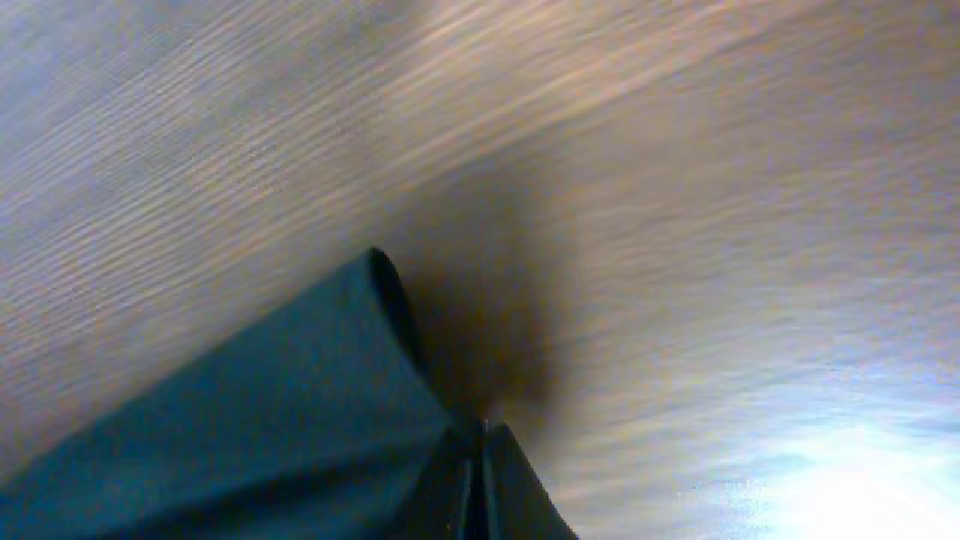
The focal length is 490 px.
The lateral correction needed for the dark garment seen at [294, 441] is to the left.
In the gripper's forward direction, the gap from the tips to the dark garment seen at [294, 441] measures 3.3 cm.
